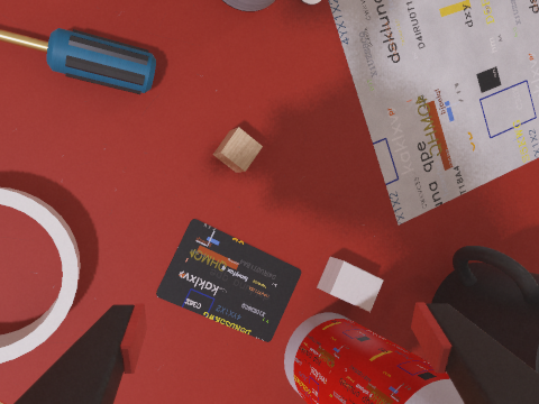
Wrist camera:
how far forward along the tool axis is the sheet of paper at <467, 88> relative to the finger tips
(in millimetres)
248 millimetres
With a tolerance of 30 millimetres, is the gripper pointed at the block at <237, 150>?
yep
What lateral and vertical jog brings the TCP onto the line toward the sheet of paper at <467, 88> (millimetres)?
166 millimetres to the right, 20 millimetres up
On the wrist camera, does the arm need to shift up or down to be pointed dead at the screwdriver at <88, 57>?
up
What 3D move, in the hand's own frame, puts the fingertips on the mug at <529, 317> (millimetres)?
165 millimetres to the right, 95 millimetres down, 118 millimetres forward
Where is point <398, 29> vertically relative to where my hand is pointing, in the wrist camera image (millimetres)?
62 millimetres up
